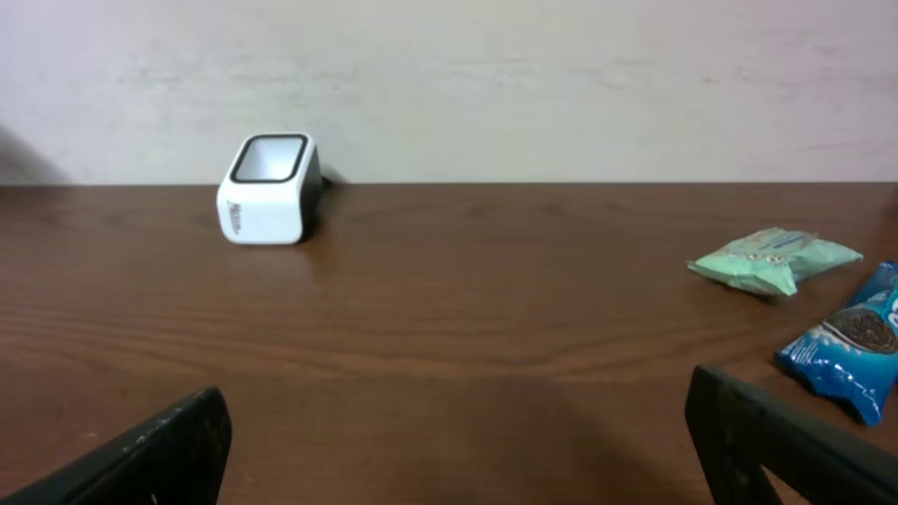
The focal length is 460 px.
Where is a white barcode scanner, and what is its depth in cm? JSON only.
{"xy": [272, 184], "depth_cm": 45.0}
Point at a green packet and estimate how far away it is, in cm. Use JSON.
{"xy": [768, 260], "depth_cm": 36.8}
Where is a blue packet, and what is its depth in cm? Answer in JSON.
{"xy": [839, 357], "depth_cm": 28.9}
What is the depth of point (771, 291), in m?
0.358
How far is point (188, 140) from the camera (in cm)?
58.9
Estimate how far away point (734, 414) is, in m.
0.080
